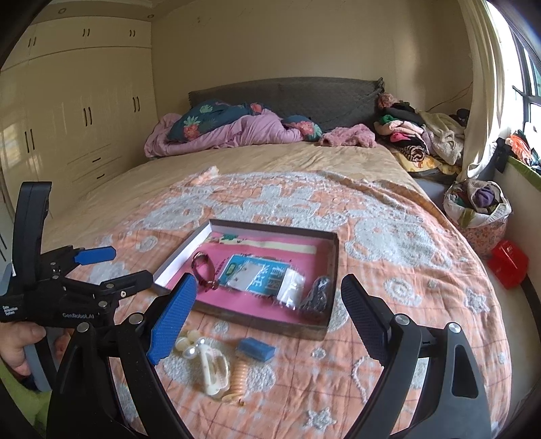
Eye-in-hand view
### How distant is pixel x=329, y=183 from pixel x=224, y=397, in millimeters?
732 millimeters

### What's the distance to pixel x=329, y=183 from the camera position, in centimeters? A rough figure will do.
75 centimeters

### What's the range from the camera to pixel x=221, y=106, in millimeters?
1543 millimeters

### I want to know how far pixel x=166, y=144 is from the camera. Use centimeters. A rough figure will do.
150 centimeters

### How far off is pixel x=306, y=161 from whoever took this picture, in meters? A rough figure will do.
1.02 meters

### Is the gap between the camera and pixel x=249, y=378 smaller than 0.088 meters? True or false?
False

